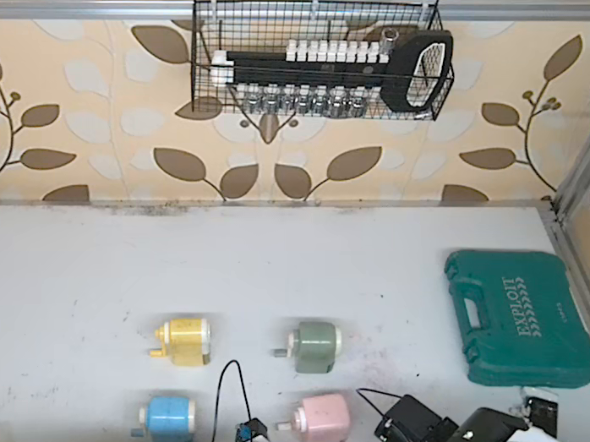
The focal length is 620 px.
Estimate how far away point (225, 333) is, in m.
1.039
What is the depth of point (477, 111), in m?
1.098
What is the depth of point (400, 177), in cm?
121.8
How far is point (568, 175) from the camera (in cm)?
119.8
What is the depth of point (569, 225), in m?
1.266
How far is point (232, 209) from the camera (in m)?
1.236
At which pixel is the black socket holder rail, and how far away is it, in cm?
(412, 66), 84.4 cm
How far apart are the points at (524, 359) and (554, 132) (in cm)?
43.7
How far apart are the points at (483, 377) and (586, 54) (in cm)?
55.1
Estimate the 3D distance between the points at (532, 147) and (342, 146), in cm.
35.2
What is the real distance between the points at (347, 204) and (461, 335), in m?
0.349
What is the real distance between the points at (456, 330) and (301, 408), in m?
0.335
